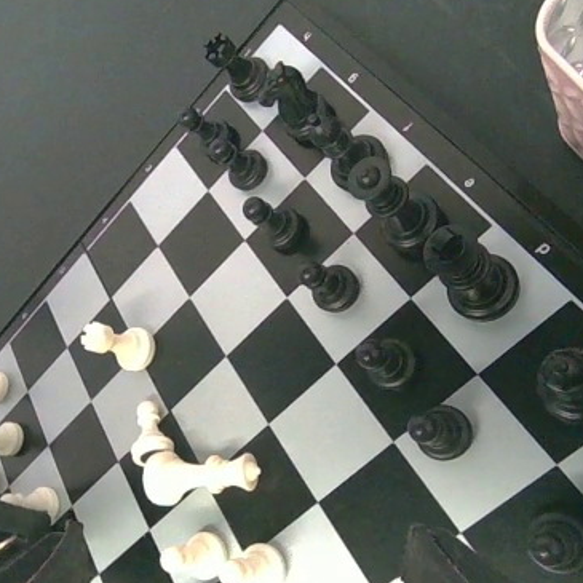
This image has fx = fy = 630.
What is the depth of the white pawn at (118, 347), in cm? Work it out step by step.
Actual span: about 2.9 cm
Edges: (81, 343), (154, 351)
Apparent span = sqrt((154 - 81)^2 + (351 - 343)^2) = 73 px
Depth = focal length * actual span / apparent span = 630 * 2.9 / 73 = 25.0 cm
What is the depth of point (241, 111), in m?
0.25
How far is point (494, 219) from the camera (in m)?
0.18
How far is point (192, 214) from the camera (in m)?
0.25
